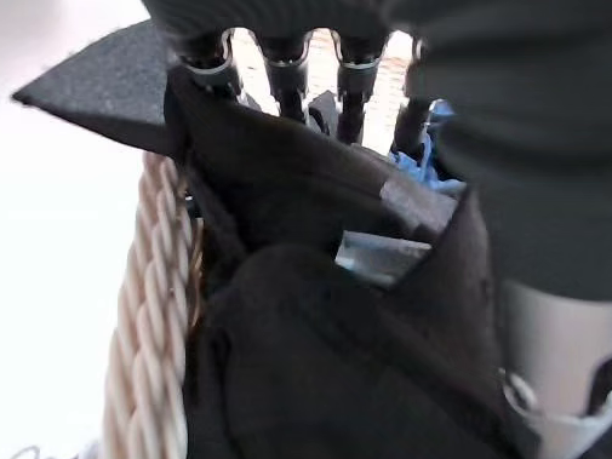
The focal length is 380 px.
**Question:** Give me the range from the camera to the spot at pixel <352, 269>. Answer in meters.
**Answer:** It's about 0.135 m away.

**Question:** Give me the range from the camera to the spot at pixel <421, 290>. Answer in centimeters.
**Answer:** Roughly 13.0 cm.

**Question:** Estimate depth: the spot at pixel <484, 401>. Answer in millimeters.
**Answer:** Its depth is about 103 mm.

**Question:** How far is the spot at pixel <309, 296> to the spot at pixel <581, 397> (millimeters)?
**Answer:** That's roughly 71 mm.

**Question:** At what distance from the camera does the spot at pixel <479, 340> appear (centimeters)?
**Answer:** Somewhere near 12.0 cm.

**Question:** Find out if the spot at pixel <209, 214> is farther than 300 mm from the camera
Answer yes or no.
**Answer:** No.

